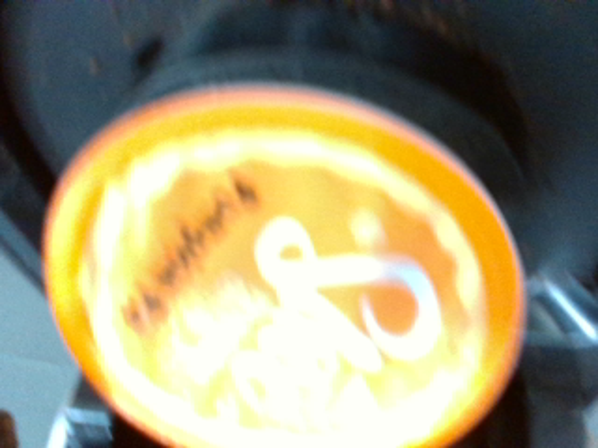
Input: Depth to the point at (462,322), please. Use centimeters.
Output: 6.1
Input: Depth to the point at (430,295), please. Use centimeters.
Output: 6.0
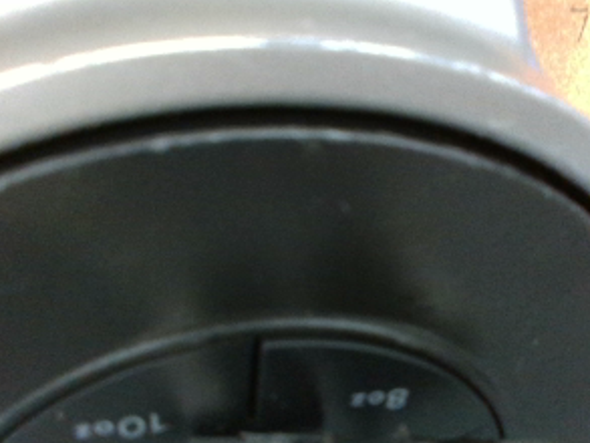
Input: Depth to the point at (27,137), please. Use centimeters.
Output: 4.4
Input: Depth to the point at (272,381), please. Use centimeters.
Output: 6.0
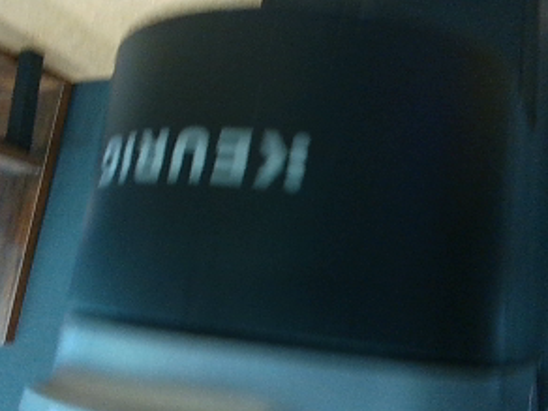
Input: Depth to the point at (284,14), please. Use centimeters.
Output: 12.4
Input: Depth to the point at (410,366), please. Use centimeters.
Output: 11.2
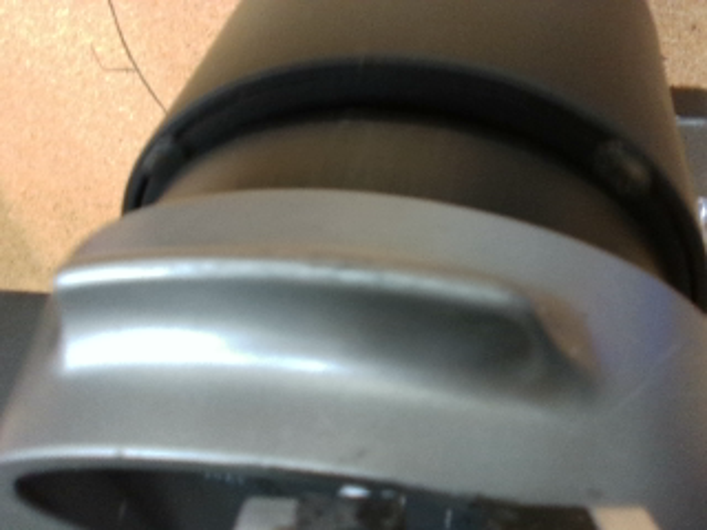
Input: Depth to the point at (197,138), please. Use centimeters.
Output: 12.2
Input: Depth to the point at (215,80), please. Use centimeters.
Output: 11.5
